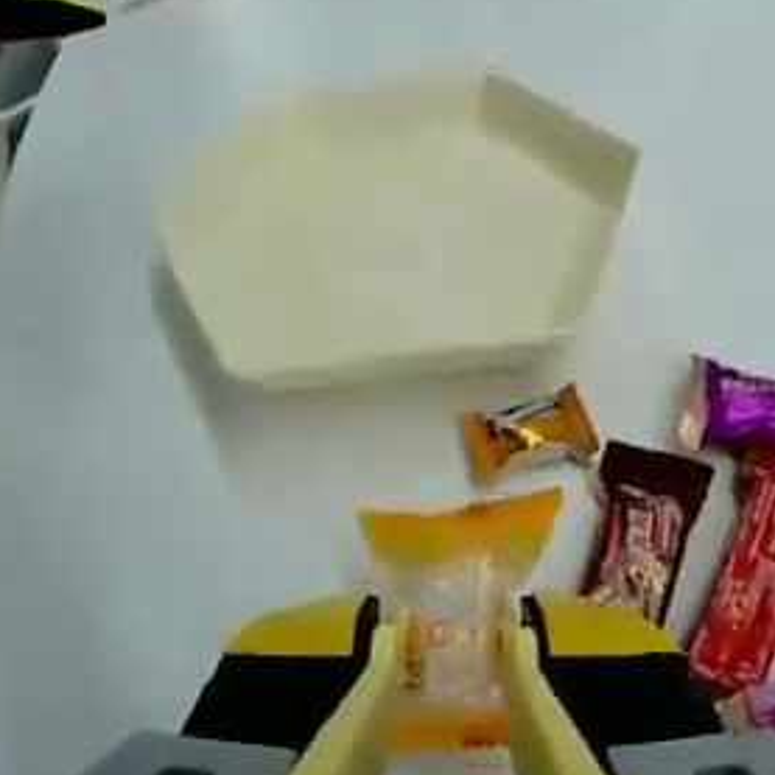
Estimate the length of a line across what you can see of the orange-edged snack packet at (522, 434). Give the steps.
Real span ≈ 4.1 cm
Edge pixels: (469, 445), (589, 421)
Apparent span = √((589 - 469)² + (445 - 421)²) = 122 px
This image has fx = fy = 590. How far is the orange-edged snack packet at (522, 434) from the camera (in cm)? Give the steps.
Distance from the camera = focal length × real span / apparent span = 590 × 4.1 / 122 = 19.8 cm
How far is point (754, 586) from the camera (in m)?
0.147
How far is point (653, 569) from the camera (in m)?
0.155
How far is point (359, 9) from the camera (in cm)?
50.1
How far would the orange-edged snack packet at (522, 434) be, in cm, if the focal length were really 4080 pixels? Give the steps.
Distance from the camera = focal length × real span / apparent span = 4080 × 4.1 / 122 = 137.1 cm
